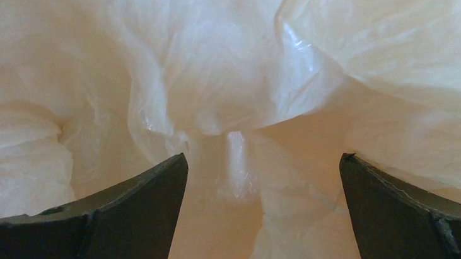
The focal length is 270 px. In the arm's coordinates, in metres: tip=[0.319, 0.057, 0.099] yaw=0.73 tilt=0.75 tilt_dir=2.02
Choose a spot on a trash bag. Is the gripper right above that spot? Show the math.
Trash bag: pixel (260, 75)
Spot straight below the gripper: (254, 150)
Error right in the picture ≈ 0.004 m
Error up in the picture ≈ 0.046 m
Picture right, in the arm's axes = (cos(yaw), sin(yaw)) = (cos(0.73), sin(0.73)) = (0.745, 0.667)
Picture up, in the arm's axes = (-sin(yaw), cos(yaw)) = (-0.667, 0.745)
Move = error right × picture right + error up × picture up = 0.004 × (0.745, 0.667) + 0.046 × (-0.667, 0.745) = (-0.028, 0.037) m
New position = tip + move = (0.319, 0.057) + (-0.028, 0.037) = (0.291, 0.094) m
Length of the move = √((-0.028)² + 0.037²) = 0.046 m
Lined up (within 0.02 m)? 0.046 ≥ 0.02, so no
